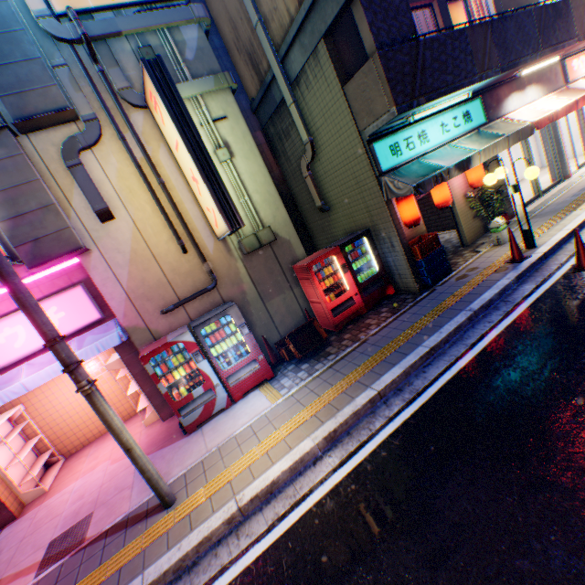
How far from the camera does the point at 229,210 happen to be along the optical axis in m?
6.02

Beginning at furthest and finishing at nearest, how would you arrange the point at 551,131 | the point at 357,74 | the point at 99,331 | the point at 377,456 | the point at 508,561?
the point at 551,131, the point at 99,331, the point at 357,74, the point at 377,456, the point at 508,561

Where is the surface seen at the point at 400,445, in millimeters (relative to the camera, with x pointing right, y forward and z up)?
(1522, 4109, -2151)

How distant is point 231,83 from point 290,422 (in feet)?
26.2

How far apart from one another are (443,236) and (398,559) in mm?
11534

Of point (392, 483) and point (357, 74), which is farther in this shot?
point (357, 74)

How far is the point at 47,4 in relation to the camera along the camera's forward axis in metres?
5.83

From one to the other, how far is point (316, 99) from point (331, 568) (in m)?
9.17

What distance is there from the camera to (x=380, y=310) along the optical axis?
26.6 ft

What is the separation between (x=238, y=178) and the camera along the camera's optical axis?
7.56 meters

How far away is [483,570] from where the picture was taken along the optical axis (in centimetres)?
258

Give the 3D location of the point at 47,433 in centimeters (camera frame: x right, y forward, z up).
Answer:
(-688, 823, -398)

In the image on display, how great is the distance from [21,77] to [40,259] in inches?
134

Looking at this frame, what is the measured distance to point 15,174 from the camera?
5523 millimetres

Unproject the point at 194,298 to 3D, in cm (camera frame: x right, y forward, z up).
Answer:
(-240, 714, -14)

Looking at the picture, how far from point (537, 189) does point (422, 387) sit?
34.6ft

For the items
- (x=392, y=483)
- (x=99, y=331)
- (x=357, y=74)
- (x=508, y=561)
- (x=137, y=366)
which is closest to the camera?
(x=508, y=561)

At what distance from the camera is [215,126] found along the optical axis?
7.40 metres

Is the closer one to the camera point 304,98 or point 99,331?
point 99,331

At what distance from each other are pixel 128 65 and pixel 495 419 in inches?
383

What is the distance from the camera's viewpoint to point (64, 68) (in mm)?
6023

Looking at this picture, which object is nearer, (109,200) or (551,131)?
(109,200)

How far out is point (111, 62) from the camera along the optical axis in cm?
629
